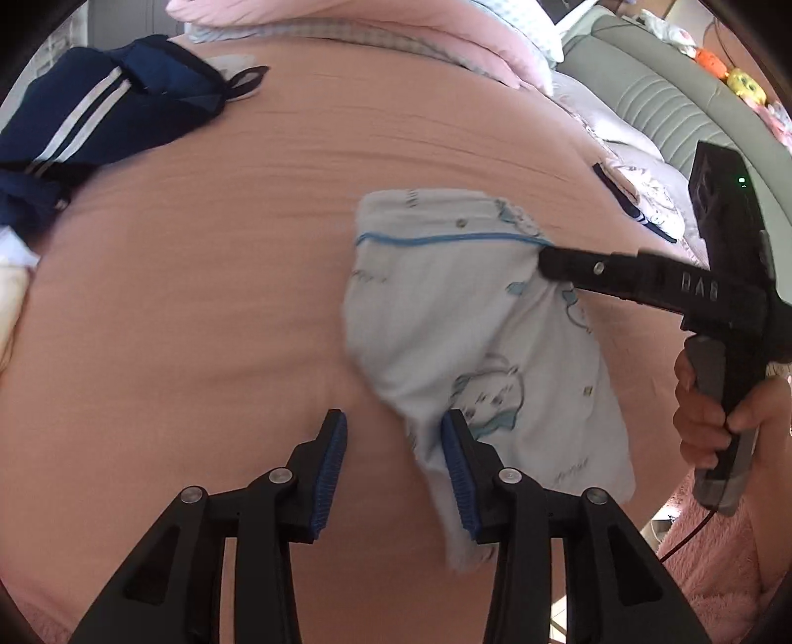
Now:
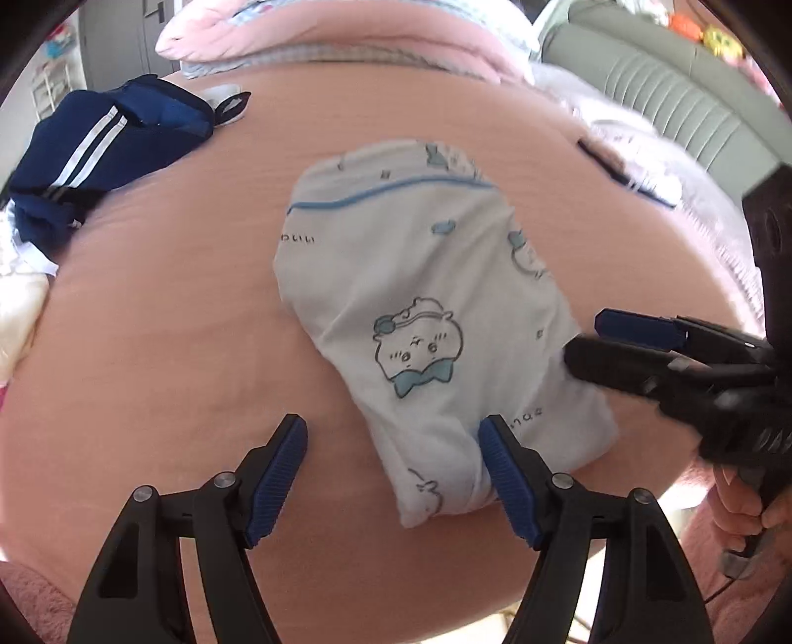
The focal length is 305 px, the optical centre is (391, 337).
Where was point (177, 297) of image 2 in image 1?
[190, 322]
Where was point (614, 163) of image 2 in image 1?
[629, 195]
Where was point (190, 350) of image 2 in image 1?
[214, 396]
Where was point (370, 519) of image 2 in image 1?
[422, 570]
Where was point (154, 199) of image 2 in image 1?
[153, 183]
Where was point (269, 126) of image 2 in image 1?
[287, 108]
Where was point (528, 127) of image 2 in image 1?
[550, 145]
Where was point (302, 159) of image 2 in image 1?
[329, 156]
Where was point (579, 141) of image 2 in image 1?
[596, 165]
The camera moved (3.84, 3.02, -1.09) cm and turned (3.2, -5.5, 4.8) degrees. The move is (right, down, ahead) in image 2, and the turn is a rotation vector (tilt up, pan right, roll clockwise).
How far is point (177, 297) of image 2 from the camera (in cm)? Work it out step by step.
Match in image 1: (190, 322)
Lens distortion: too large to triangulate
Depth ≈ 14.0 cm
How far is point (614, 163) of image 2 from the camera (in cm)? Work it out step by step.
Match in image 1: (629, 195)
Lens distortion: too large to triangulate
Depth ≈ 30.3 cm
